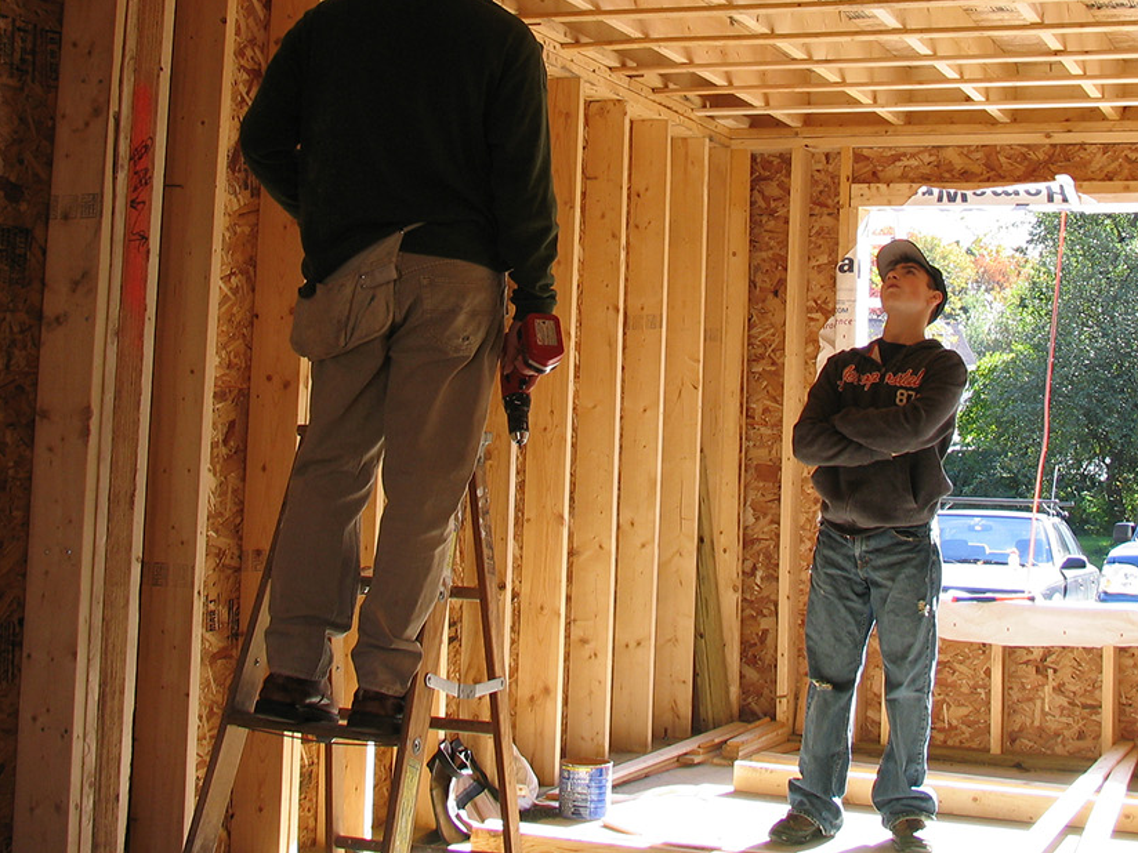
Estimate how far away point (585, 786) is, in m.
5.160
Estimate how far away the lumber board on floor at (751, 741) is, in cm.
666.8
